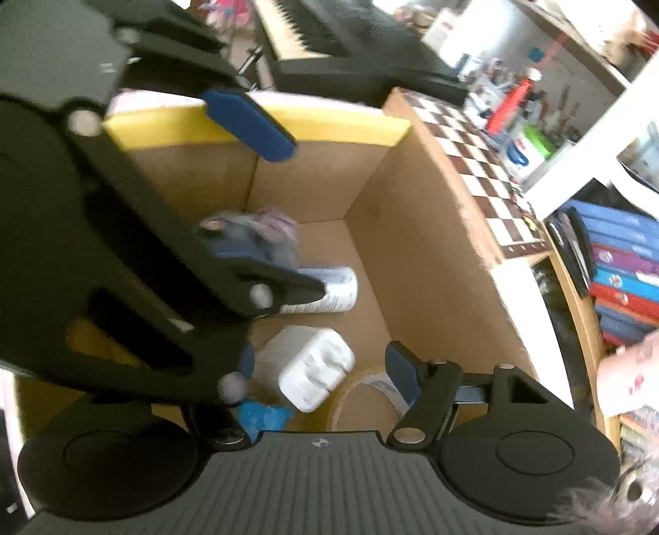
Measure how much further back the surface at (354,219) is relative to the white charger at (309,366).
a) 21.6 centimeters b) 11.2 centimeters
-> b) 11.2 centimeters
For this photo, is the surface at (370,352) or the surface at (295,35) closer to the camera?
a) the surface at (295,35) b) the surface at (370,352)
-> b) the surface at (370,352)
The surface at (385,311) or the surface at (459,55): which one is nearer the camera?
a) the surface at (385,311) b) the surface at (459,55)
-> a) the surface at (385,311)
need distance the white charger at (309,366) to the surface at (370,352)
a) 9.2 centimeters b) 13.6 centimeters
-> a) 9.2 centimeters
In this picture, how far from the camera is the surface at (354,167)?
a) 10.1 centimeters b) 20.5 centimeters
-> b) 20.5 centimeters
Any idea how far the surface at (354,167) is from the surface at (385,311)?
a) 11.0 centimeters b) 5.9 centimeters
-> a) 11.0 centimeters
